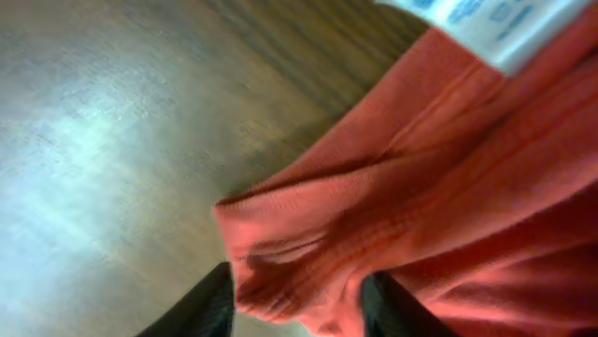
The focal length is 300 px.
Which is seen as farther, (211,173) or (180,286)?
(180,286)

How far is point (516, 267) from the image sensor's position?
96mm

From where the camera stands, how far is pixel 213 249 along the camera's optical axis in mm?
121

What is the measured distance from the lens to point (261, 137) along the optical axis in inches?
3.83

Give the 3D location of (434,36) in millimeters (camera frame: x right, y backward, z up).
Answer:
(32, -73, 32)

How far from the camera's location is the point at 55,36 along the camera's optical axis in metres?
0.09

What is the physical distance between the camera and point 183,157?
10.5 centimetres

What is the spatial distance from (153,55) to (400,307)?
9.6 centimetres

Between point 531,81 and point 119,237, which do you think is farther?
point 119,237

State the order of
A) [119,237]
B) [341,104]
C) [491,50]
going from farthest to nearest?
[119,237]
[341,104]
[491,50]

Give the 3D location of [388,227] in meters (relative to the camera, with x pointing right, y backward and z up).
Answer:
(0.027, -0.095, -0.018)

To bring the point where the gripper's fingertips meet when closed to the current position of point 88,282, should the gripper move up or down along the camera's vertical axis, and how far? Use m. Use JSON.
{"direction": "down", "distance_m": 0.020}

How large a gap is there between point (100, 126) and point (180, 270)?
0.214ft

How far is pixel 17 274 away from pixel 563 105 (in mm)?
228

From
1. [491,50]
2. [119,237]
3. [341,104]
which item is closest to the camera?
[491,50]

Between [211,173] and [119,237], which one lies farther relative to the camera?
[119,237]

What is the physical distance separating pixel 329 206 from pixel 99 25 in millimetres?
89

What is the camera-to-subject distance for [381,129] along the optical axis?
3.37 inches

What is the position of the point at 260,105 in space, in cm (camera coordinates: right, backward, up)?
(-1.2, -9.3, 1.9)

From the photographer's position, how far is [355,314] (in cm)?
11.5

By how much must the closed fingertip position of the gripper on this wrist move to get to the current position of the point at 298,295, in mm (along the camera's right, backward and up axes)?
(0, -15, -12)

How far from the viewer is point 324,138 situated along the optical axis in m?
0.09

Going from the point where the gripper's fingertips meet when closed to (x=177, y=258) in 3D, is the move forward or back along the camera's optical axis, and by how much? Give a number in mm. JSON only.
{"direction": "forward", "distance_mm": 31}

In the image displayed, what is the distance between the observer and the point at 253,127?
0.10 m

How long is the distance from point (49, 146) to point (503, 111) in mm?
150

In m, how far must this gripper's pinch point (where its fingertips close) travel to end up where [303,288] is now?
0.02

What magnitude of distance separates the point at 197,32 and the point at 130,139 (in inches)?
1.80
